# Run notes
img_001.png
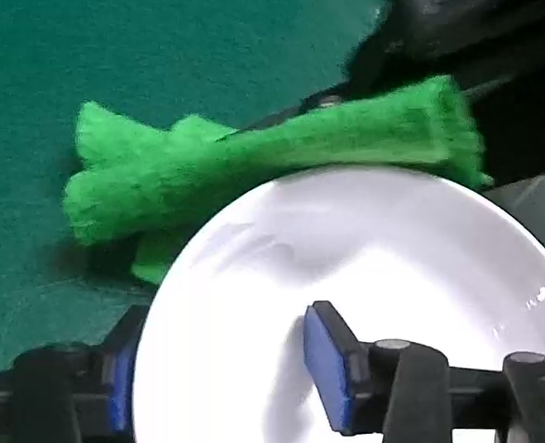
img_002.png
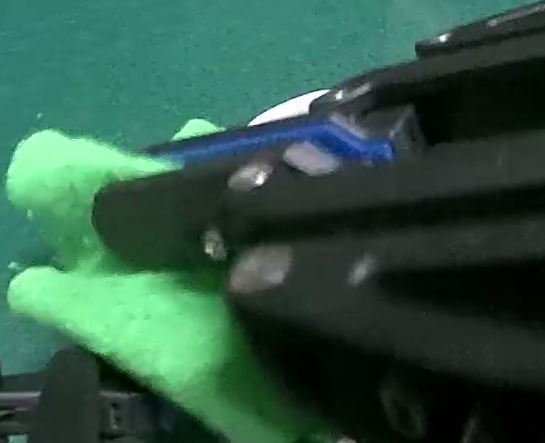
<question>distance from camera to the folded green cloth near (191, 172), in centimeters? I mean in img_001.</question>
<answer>Roughly 15.0cm.</answer>
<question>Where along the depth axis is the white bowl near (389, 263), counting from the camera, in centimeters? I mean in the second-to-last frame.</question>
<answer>About 16.2cm from the camera.</answer>
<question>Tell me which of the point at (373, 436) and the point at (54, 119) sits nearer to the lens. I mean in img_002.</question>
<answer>It's the point at (373, 436).</answer>
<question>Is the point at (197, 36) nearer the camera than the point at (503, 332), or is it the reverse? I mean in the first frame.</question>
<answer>The point at (503, 332) is nearer.</answer>
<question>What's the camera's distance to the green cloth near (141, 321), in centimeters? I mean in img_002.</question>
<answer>Around 10.7cm.</answer>
